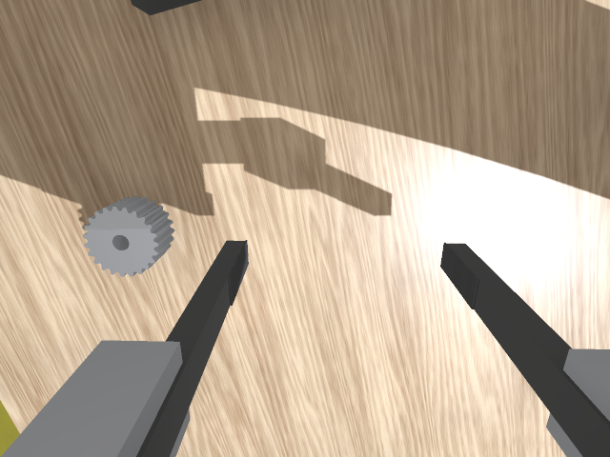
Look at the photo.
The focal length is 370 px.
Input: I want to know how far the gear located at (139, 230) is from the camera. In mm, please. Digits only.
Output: 175
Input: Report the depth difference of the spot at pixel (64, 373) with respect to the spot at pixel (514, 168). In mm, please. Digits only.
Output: 41
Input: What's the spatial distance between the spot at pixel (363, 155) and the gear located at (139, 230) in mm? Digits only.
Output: 115
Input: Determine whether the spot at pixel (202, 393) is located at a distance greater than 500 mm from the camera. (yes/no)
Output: No.
